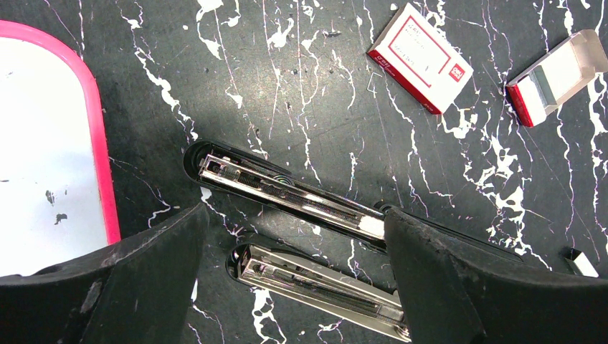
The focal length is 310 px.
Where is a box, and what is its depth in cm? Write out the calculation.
Position in the image: (414, 54)
Edge pixels: (386, 26), (458, 94)
Apparent size = √((458 - 386)² + (94 - 26)²) = 99 px
Real size ≈ 7.0 cm
Distance from the camera = focal length × real size / apparent size = 310 × 7.0 / 99 = 21.9 cm
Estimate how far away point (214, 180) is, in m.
0.190
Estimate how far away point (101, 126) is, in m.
0.137
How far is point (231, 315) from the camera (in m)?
0.219
